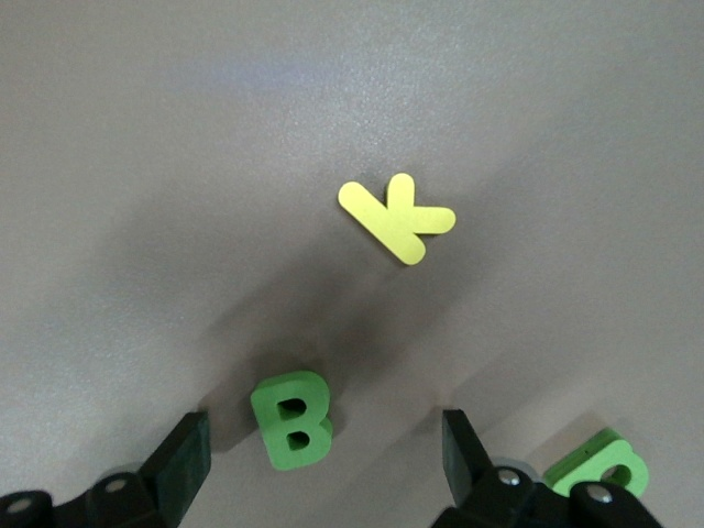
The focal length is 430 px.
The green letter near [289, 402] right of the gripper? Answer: no
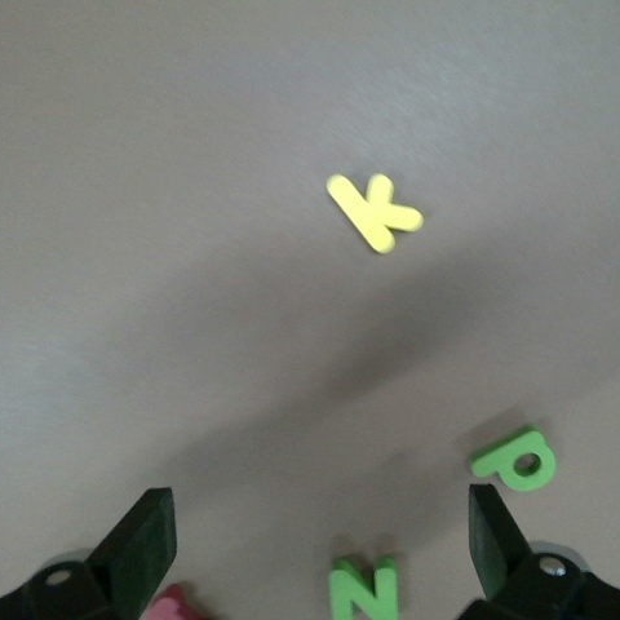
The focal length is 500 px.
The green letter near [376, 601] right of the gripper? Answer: yes
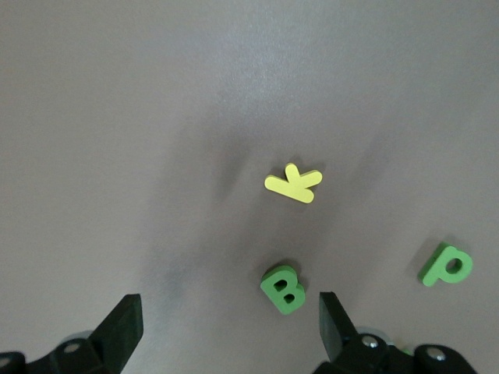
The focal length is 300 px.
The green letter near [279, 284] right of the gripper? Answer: yes
